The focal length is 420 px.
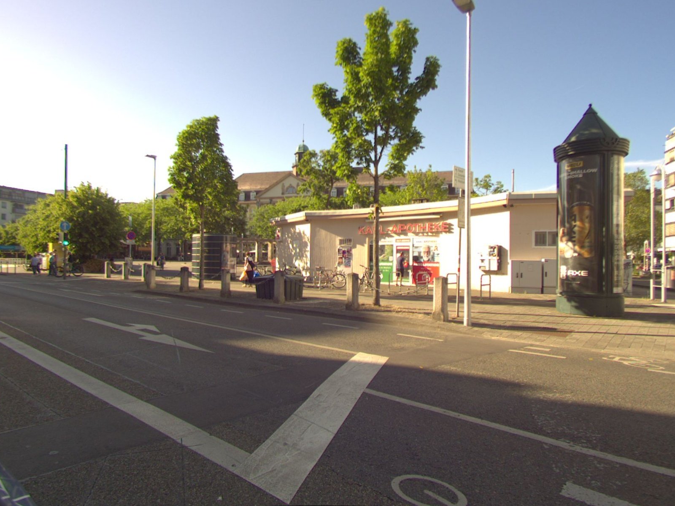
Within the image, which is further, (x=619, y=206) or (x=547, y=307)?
(x=547, y=307)

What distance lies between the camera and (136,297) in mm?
14830

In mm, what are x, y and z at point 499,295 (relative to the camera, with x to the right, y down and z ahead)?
(5808, 1501, 15362)

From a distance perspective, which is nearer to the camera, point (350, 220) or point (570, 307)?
point (570, 307)

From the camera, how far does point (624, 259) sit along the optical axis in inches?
427

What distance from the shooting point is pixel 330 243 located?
24.3 m

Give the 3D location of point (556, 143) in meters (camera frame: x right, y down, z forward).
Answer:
(5.78, -2.81, 11.37)

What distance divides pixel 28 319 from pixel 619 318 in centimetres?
1307

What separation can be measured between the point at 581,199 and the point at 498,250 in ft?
23.3

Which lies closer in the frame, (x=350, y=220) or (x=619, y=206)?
(x=619, y=206)

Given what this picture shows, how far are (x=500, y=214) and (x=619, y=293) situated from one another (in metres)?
7.75

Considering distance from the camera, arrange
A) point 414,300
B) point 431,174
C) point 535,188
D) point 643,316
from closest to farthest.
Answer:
point 643,316, point 414,300, point 535,188, point 431,174

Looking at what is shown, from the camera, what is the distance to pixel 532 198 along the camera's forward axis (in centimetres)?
1707

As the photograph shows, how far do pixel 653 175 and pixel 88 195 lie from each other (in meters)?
38.0

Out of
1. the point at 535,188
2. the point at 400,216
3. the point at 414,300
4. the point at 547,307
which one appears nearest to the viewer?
the point at 547,307

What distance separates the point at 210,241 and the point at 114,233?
1626 cm

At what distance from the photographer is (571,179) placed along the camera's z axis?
11.2 meters

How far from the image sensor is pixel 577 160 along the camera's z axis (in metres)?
11.0

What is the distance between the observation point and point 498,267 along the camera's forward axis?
59.3ft

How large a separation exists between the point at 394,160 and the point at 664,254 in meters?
9.78

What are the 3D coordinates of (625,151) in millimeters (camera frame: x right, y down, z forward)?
(7254, -2501, 10922)

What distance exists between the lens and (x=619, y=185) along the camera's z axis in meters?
10.8

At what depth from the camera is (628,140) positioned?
1085 centimetres
